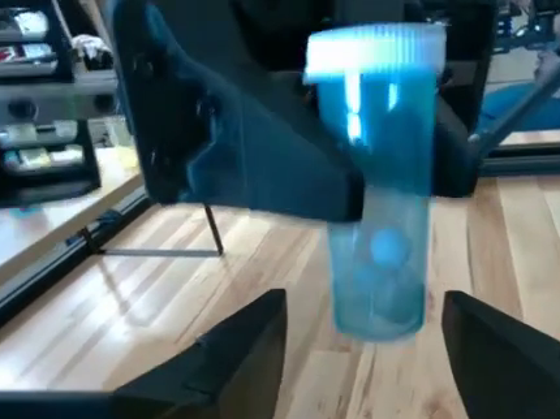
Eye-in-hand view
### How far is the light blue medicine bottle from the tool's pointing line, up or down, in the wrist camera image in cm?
For the arm to point straight at the light blue medicine bottle, its up/down shift in the gripper's own frame is 5.9 centimetres up.

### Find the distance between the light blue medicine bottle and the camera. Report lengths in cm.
Looking through the camera, the light blue medicine bottle is about 7.7 centimetres away.

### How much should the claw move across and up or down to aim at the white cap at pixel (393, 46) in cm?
The lateral and vertical move bringing the gripper in line with the white cap at pixel (393, 46) is 0.1 centimetres right and 6.2 centimetres up.

